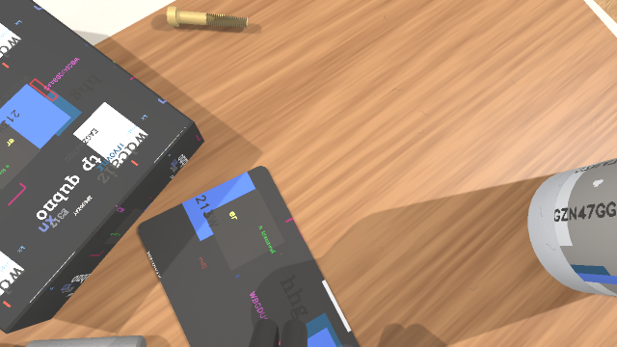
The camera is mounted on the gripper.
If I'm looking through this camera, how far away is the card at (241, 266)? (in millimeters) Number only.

141

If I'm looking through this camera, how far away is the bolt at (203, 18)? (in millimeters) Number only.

153

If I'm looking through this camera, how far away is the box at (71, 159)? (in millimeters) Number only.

117

